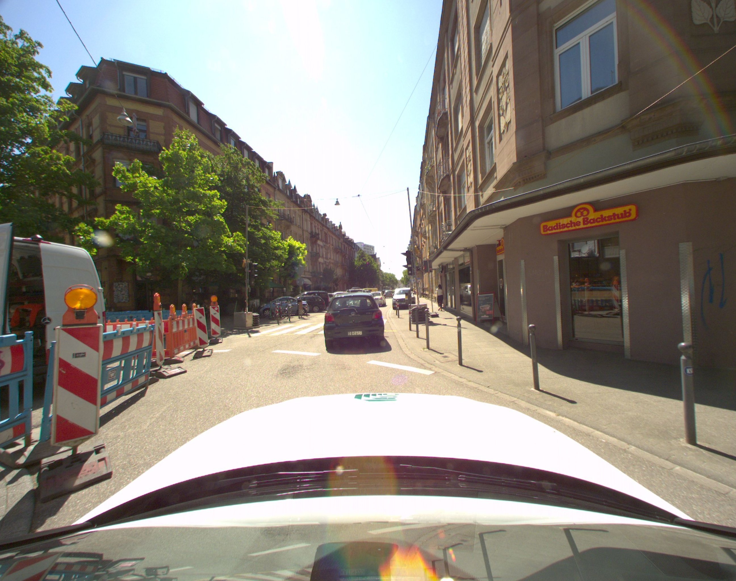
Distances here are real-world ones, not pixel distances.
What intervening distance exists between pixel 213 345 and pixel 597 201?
37.8 ft

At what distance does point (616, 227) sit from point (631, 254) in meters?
0.57

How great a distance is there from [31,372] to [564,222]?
8279mm

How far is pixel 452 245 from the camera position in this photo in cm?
1048

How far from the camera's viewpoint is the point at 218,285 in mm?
17657

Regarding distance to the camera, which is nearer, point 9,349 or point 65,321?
point 9,349

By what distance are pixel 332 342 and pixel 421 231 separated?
25.8 metres

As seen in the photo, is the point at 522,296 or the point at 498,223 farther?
the point at 498,223

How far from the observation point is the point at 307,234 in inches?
2085

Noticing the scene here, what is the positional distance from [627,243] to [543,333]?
2.34 metres

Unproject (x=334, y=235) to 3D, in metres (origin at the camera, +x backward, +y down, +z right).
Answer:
(-74.96, -14.29, -10.60)

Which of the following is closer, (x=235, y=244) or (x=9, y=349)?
(x=9, y=349)

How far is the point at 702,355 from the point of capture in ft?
15.8

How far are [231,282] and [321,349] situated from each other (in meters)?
15.4

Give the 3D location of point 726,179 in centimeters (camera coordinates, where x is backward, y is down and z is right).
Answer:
(-449, -176, 577)

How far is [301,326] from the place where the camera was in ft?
44.4

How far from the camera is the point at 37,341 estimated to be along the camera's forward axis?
108 inches

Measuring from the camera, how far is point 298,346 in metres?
8.03

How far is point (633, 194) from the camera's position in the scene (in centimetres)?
503

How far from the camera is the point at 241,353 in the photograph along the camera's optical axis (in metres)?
7.37

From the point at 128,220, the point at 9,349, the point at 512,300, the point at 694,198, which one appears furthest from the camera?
the point at 128,220

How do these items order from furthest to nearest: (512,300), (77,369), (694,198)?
1. (512,300)
2. (694,198)
3. (77,369)

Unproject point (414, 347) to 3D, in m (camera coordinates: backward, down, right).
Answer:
(-7.08, 1.49, 1.05)
